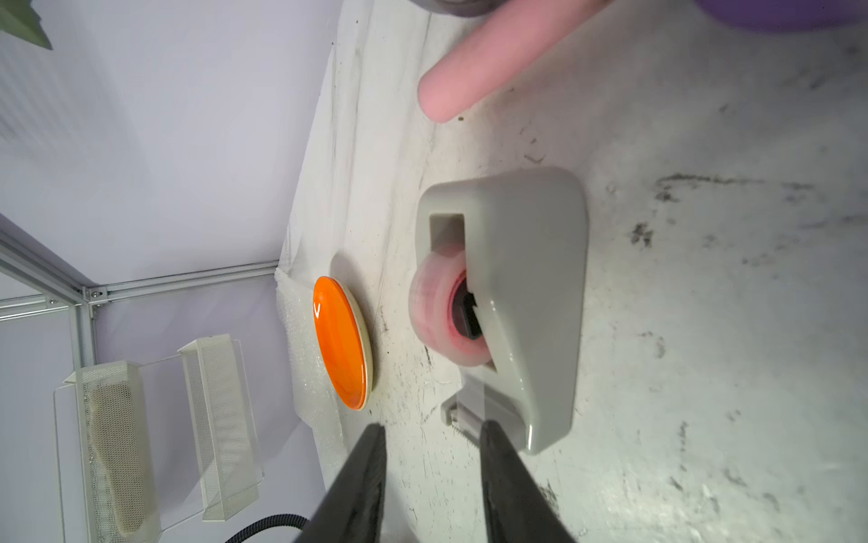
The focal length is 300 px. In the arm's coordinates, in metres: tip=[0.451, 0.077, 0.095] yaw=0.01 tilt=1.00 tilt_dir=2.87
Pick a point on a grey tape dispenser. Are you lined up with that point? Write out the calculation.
Grey tape dispenser: at (526, 282)
Going straight down, the gripper lands at: (544, 383)
Error right in the image ≈ -0.005 m
Error up in the image ≈ 0.041 m
Image right, in the arm's axes = (cos(yaw), sin(yaw)) = (cos(0.01), sin(0.01)) = (1.000, 0.010)
Image up, in the arm's axes = (-sin(yaw), cos(yaw)) = (-0.010, 1.000)
Move = error right × image right + error up × image up = -0.005 × (1.000, 0.010) + 0.041 × (-0.010, 1.000) = (-0.005, 0.041) m
New position = tip + move = (0.451, 0.077) + (-0.005, 0.041) = (0.446, 0.118) m
Length of the move = √((-0.005)² + 0.041²) = 0.041 m
Lined up (within 0.02 m)? 0.041 ≥ 0.02, so no
